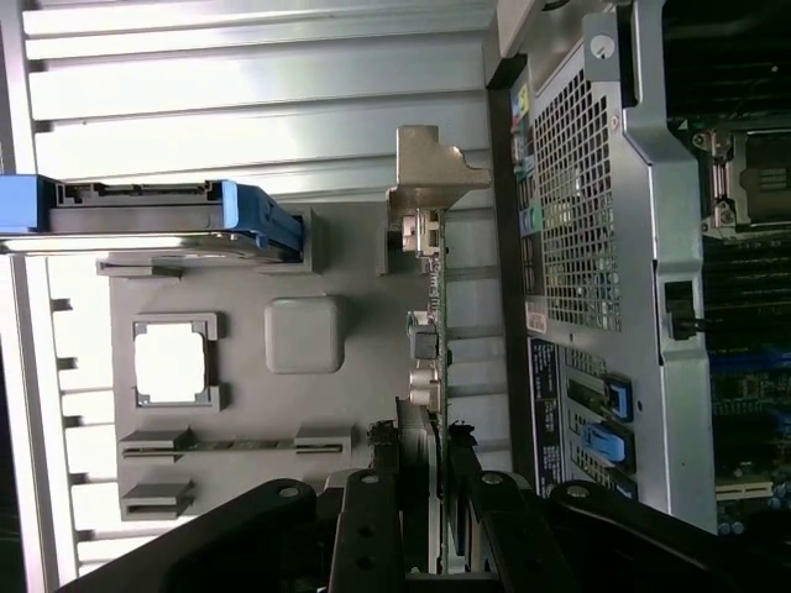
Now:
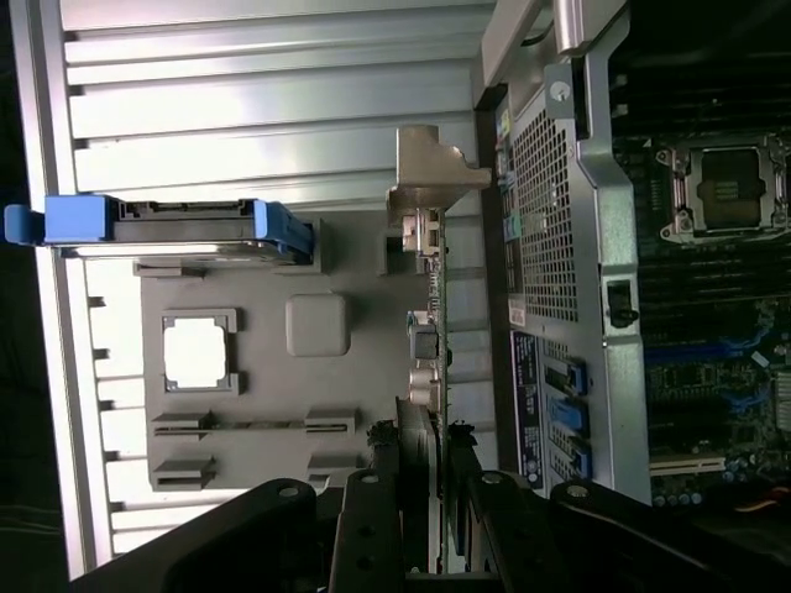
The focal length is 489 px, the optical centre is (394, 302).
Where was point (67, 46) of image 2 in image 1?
[26, 15]
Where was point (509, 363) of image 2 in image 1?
[526, 374]
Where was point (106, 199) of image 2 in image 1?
[39, 180]
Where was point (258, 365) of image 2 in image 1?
[242, 376]
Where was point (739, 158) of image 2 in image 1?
[786, 142]
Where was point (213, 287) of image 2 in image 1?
[190, 288]
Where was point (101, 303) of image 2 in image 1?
[68, 306]
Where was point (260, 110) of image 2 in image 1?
[248, 89]
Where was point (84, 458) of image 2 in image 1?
[47, 481]
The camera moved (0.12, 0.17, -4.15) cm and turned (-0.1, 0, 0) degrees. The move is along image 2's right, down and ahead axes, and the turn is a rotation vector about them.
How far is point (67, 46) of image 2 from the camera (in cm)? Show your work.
Match in image 1: (26, 15)
Lens distortion: small
Corrected for the turn = (26, 15) rotated by (0.1, 0, 0) degrees = (26, 14)
Parallax in x = 26 − 67 = -41 px
Pixels from centre = 26 − 394 = -368 px
Depth = (focal length × move right − pixels from centre × move ahead) / parallax = (489 × 0.12 − (-368) × (-4.15)) / (-41) = (58.68 − 1527.2) / (-41) = -1468.52 / (-41) = 35.8 cm
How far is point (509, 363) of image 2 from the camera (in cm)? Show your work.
Match in image 1: (526, 374)
Lens distortion: small
Corrected for the turn = (526, 374) rotated by (0.1, 0, 0) degrees = (526, 373)
Parallax in x = 526 − 509 = 17 px
Pixels from centre = 526 − 394 = 132 px
Depth = (focal length × move right − pixels from centre × move ahead) / parallax = (489 × 0.12 − 132 × (-4.15)) / 17 = (58.68 − (-547.8)) / 17 = 606.48 / 17 = 35.7 cm
